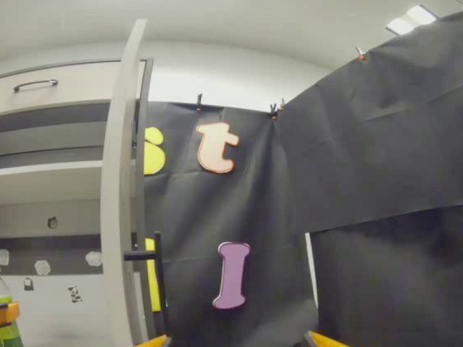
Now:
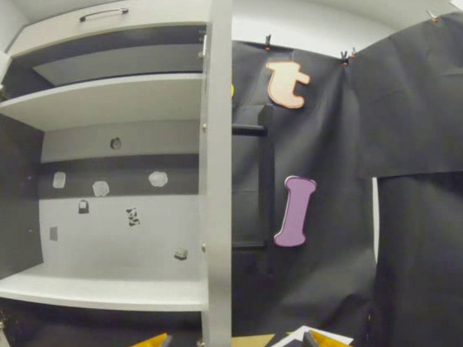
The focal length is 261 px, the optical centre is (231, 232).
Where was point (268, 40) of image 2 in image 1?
[199, 99]
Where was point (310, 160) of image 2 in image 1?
[242, 224]
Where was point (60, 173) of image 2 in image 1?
[4, 250]
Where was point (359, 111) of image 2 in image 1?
[287, 168]
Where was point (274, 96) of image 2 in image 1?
[204, 161]
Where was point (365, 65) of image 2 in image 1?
[293, 117]
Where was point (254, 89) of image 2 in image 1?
[184, 155]
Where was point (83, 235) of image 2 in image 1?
[31, 311]
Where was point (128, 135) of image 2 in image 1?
[64, 215]
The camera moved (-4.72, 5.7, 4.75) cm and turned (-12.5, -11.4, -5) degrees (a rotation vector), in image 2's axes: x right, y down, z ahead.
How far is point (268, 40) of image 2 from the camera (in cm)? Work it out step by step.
Match in image 1: (199, 99)
Lens distortion: too large to triangulate
Estimated depth ≈ 90.3 cm
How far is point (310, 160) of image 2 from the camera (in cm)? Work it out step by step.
Match in image 1: (242, 224)
Lens distortion: too large to triangulate
Estimated depth ≈ 93.1 cm
